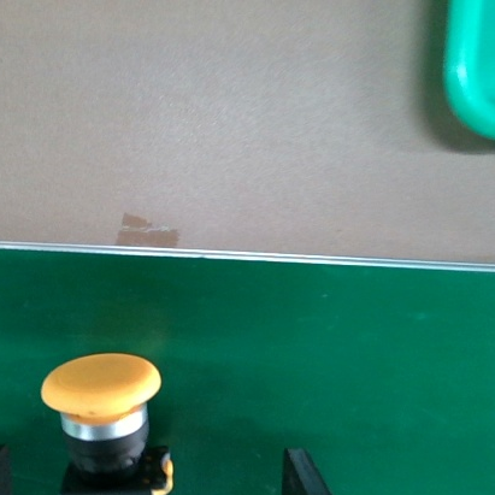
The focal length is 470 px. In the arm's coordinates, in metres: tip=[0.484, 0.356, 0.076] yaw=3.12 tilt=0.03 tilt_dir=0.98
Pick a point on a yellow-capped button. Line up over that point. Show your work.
Yellow-capped button: pixel (104, 463)
Spot straight below the gripper: (150, 460)
Gap right in the picture ≈ -0.013 m
Gap up in the picture ≈ 0.009 m
Picture right, in the arm's axes = (cos(yaw), sin(yaw)) = (cos(3.12), sin(3.12)) = (-1.000, 0.022)
Picture up, in the arm's axes = (-sin(yaw), cos(yaw)) = (-0.022, -1.000)
Move = gap right × picture right + gap up × picture up = -0.013 × (-1.000, 0.022) + 0.009 × (-0.022, -1.000) = (0.013, -0.009) m
New position = tip + move = (0.484, 0.356) + (0.013, -0.009) = (0.497, 0.347) m
Distance to move = √(0.013² + (-0.009)²) = 0.016 m
Lined up to begin with (within 0.02 m)? 0.016 < 0.02, so yes
